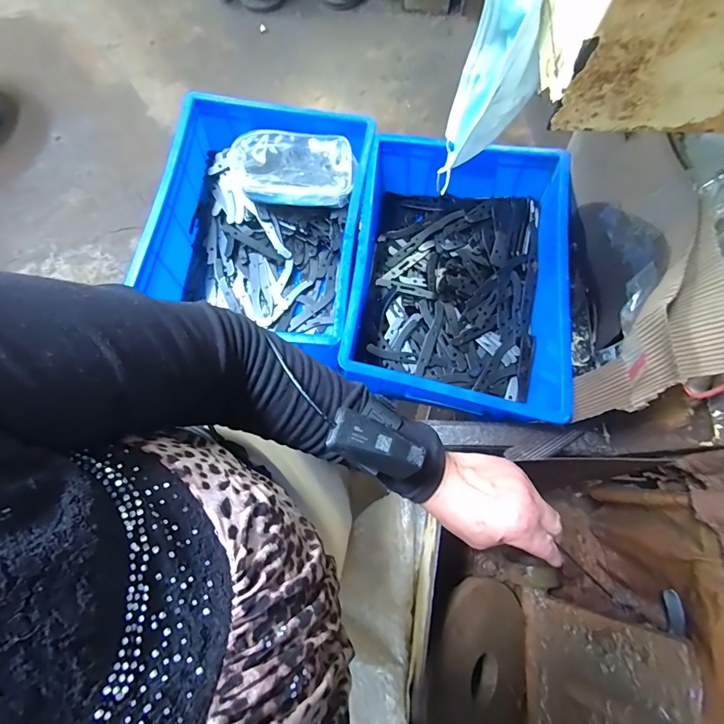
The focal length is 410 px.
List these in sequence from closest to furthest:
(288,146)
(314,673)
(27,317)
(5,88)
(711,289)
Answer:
1. (27,317)
2. (314,673)
3. (711,289)
4. (288,146)
5. (5,88)

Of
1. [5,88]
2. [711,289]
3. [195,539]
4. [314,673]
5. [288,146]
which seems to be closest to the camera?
[195,539]

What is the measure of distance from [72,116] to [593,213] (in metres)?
1.874

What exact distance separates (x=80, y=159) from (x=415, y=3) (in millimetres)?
1475

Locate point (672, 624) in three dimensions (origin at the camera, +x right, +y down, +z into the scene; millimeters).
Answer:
(312, 264, 413)

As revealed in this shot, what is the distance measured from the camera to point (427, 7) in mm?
1682

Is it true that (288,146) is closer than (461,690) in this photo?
No

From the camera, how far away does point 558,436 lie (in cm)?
55.1

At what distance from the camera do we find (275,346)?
30.9cm

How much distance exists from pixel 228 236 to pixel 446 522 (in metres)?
0.571

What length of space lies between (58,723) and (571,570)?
57.7cm

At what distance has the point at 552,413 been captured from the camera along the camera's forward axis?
52.0 centimetres

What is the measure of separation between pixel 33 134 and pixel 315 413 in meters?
1.920

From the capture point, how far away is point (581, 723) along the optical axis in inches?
16.92

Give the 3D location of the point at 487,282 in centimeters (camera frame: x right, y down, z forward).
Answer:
(19.6, -12.5, 64.2)

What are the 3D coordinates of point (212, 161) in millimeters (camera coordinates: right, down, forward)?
(-253, -339, 696)

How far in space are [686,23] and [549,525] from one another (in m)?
0.357

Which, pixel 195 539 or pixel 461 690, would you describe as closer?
pixel 195 539

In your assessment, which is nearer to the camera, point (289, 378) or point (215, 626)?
point (215, 626)

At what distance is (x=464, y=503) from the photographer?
0.350 meters

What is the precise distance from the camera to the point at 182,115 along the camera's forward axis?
63.1cm

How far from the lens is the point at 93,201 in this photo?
1564mm

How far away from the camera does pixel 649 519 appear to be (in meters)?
0.452
